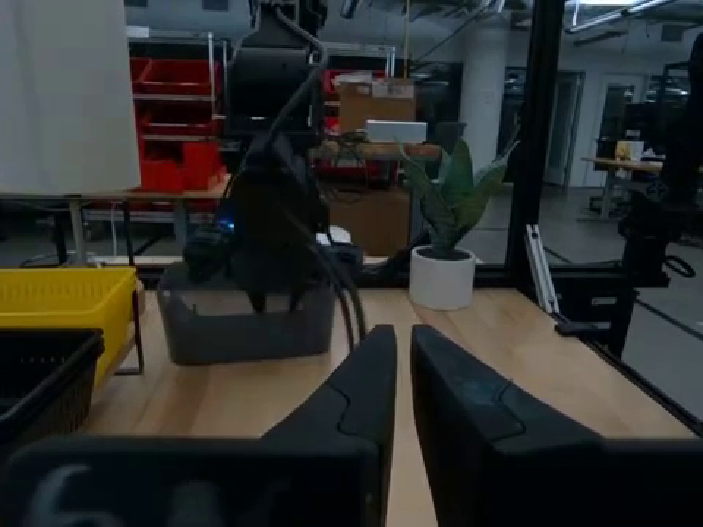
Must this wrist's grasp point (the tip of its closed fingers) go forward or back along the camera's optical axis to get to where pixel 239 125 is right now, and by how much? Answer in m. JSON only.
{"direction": "forward", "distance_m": 0.273}

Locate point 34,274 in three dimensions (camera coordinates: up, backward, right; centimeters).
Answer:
(-1.0, -45.8, -30.1)

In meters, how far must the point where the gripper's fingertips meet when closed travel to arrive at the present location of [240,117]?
0.327

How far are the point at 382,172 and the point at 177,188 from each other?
1.052 metres

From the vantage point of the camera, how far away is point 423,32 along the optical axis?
433.3cm

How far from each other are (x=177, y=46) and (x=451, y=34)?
2363mm

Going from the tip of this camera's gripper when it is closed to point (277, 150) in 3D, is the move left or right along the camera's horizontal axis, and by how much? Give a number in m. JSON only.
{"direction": "left", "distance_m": 0.069}

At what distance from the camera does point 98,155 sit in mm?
566

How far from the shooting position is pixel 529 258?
0.734m

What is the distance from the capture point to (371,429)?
0.200 ft

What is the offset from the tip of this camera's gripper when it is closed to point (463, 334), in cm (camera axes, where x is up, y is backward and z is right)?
(-7.1, -49.8, 13.1)

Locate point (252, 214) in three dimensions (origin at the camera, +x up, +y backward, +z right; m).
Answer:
(0.041, -0.400, -0.082)

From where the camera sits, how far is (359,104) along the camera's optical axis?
2368 mm

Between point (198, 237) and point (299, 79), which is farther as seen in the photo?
point (198, 237)

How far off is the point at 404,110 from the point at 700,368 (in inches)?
72.36

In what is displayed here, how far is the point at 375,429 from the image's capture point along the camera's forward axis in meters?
0.061

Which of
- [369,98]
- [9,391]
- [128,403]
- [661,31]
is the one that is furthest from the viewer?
[661,31]

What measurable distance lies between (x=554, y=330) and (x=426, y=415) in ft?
1.948

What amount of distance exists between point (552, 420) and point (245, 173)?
33.5 centimetres

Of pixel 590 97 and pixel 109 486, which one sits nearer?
pixel 109 486

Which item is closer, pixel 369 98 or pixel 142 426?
pixel 142 426

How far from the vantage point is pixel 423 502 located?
1.064 feet

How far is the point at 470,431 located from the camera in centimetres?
6.6

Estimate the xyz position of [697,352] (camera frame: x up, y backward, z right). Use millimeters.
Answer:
(-430, -2225, 1687)

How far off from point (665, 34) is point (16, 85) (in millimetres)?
5358

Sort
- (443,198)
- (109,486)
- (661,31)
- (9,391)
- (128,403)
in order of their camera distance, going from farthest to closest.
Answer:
(661,31) > (443,198) > (128,403) > (9,391) > (109,486)

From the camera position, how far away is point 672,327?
2502mm
